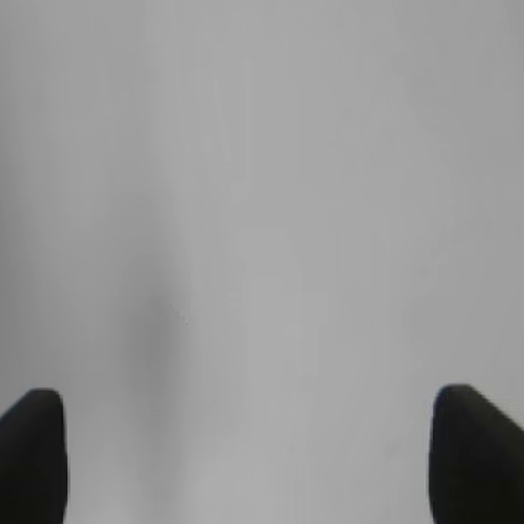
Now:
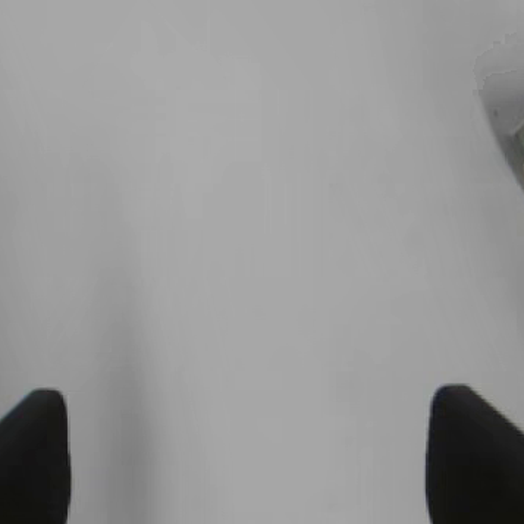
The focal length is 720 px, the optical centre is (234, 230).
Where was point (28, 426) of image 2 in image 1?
on the gripper
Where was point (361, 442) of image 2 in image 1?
[429, 391]
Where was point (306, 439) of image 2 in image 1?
[368, 387]
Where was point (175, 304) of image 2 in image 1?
[225, 229]
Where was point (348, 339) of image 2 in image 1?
[420, 274]
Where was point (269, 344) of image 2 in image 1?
[331, 278]
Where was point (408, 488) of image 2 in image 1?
hidden
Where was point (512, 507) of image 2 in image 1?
on the gripper
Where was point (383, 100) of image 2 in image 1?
out of view
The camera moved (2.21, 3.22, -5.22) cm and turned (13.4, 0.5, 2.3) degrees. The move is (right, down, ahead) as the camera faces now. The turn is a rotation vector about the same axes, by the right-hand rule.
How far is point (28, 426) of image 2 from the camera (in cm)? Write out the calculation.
Same point in image 1: it moves with the camera, so can't triangulate
Estimated depth ≈ 10.3 cm
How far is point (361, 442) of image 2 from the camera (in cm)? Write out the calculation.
Same point in image 1: (429, 391)
Lens distortion: small
Without the rotation = (429, 391) rotated by (-13.4, -0.5, -2.3) degrees = (449, 572)
Shift in y = 572 − 442 = 130 px
Pixels from centre = 572 − 230 = 342 px
Depth = (focal length × move down − pixels from centre × move ahead) / shift = (720 × 3.22 − 342 × (-5.22)) / 130 = (2318.4 − (-1785.24)) / 130 = 4103.64 / 130 = 31.6 cm
